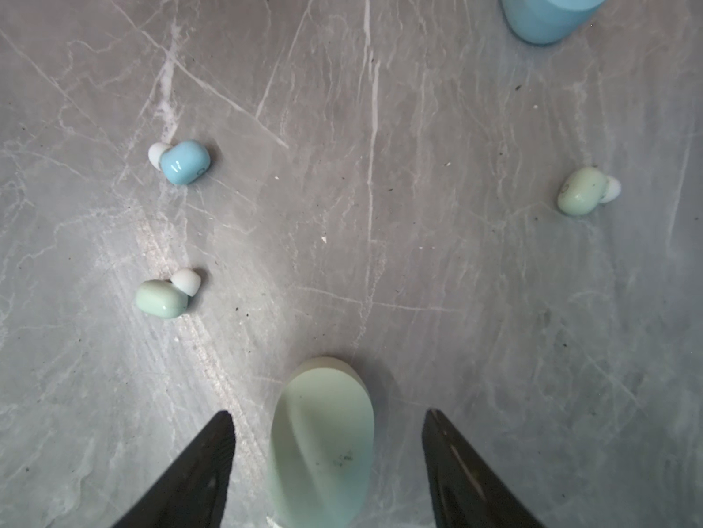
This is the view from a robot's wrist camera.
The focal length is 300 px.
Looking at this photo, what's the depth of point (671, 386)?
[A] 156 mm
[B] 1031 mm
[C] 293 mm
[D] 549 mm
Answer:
A
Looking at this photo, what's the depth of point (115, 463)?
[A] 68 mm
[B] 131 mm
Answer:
B
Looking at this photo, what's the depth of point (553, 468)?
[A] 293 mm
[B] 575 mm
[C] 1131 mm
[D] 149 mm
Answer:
D
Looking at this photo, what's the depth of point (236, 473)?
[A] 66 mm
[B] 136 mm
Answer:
B
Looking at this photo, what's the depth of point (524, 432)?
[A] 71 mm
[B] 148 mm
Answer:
B
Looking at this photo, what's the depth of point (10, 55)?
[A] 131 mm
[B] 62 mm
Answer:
A
